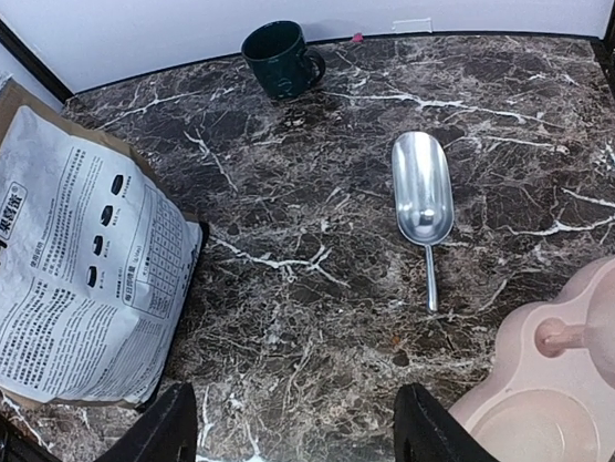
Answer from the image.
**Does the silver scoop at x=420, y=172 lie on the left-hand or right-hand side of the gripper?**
right

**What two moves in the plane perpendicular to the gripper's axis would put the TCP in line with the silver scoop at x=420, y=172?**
right 122 mm, down 31 mm

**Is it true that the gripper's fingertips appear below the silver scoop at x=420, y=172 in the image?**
yes

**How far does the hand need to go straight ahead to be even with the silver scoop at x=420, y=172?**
about 275 mm

